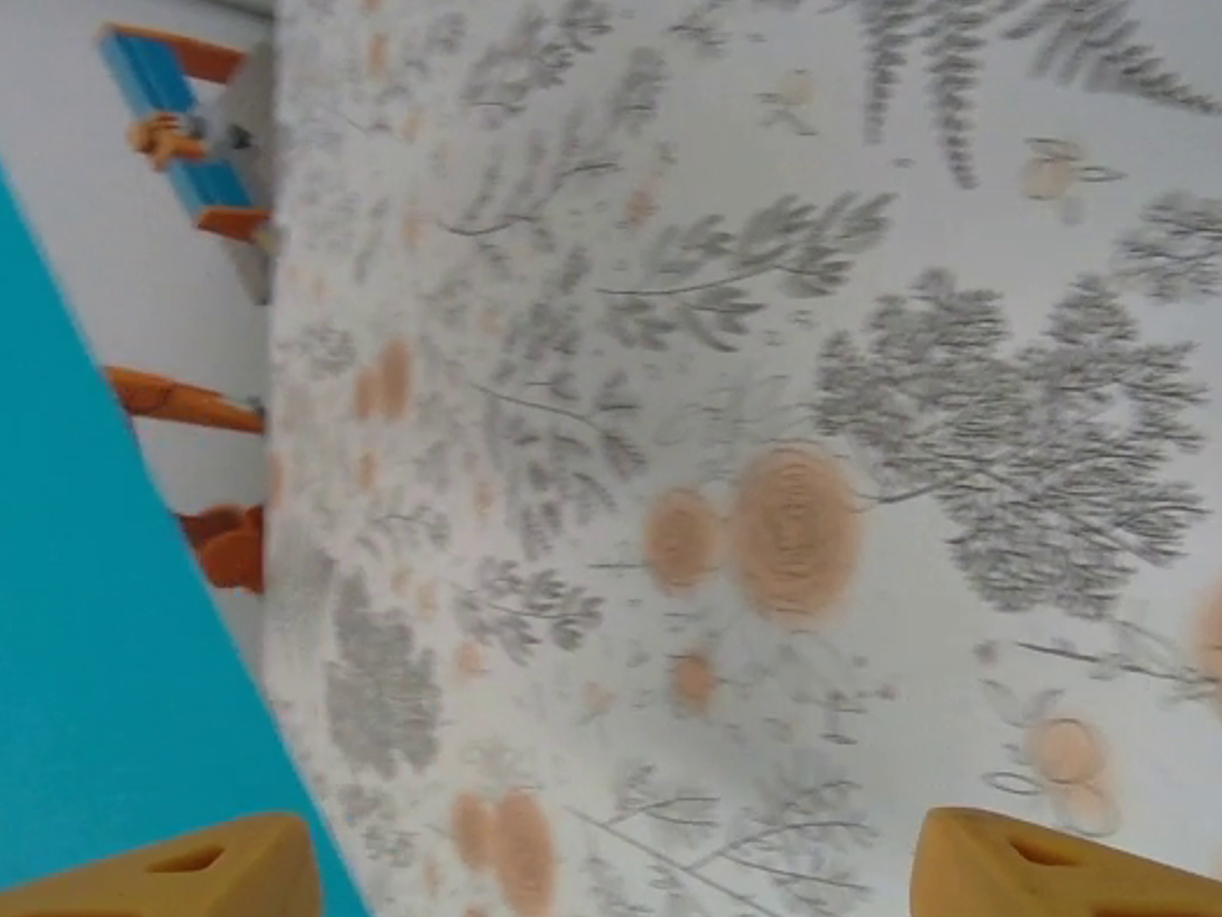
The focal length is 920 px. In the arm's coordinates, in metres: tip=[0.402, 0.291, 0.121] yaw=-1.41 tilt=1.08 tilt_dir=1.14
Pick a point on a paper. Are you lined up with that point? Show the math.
Paper: at (3, 617)
Where the gripper would land if lowered vertically: (1148, 744)
Offset right in the picture ≈ -0.077 m
Offset up in the picture ≈ 0.023 m
Picture right, in the arm's axes = (cos(yaw), sin(yaw)) = (cos(-1.41), sin(-1.41)) = (0.160, -0.987)
Picture up, in the arm's axes = (-sin(yaw), cos(yaw)) = (0.987, 0.160)
Move = offset right * picture right + offset up * picture up = -0.077 * (0.160, -0.987) + 0.023 * (0.987, 0.160) = (0.010, 0.080) m
Goal = tip + move = (0.402, 0.291) + (0.010, 0.080) = (0.412, 0.371) m
Distance to move = sqrt(0.010^2 + 0.080^2) = 0.081 m
Lined up (within 0.02 m)? 0.081 >= 0.02, so no
